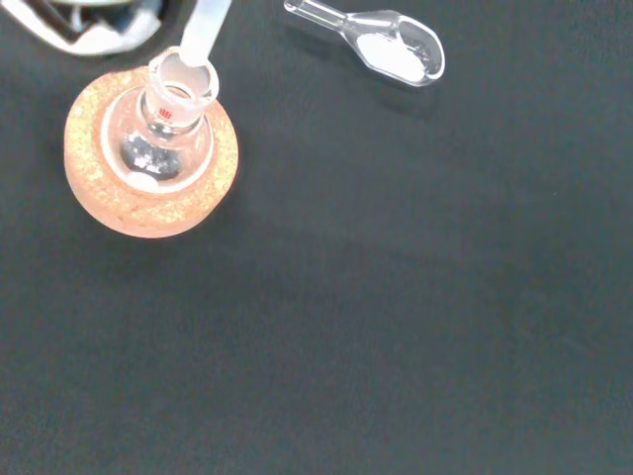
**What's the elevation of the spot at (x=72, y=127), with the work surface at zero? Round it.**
It's 3 cm up.

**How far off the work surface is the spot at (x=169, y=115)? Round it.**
Its height is 8 cm.

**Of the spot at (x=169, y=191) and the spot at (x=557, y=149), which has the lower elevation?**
It's the spot at (x=557, y=149).

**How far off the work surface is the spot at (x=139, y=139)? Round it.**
Its height is 5 cm.

